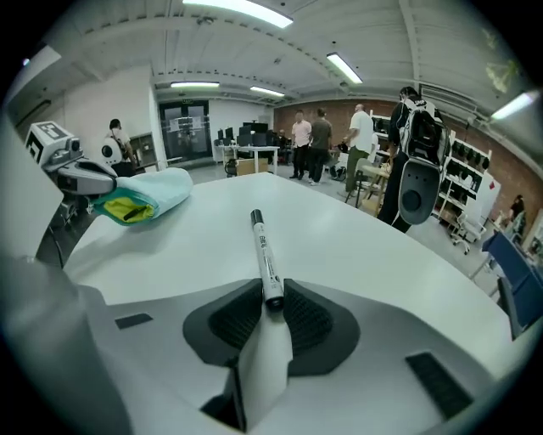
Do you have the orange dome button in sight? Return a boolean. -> False
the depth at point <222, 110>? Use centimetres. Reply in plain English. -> 408.5 centimeters from the camera.
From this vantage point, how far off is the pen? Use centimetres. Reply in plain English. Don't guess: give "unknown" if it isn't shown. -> Looks like 14.0 centimeters.
